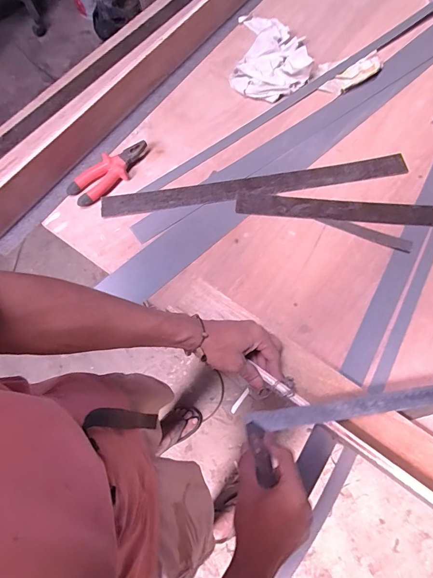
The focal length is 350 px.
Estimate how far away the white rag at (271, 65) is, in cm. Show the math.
Opposite edges: (271, 18), (271, 103)
True size across the line of sight ~ 18.9 cm
Size in pixels = 103 - 18 = 85 px
Distance from the camera = focal length * true size / size in pixels = 350 * 18.9 / 85 = 77.8 cm
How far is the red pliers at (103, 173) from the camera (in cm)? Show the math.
Opposite edges: (69, 195), (145, 141)
True size across the line of sight ~ 18.2 cm
Size in pixels = sqrt((145 - 69)**2 + (195 - 141)**2) = 93 px
Distance from the camera = focal length * true size / size in pixels = 350 * 18.2 / 93 = 68.5 cm
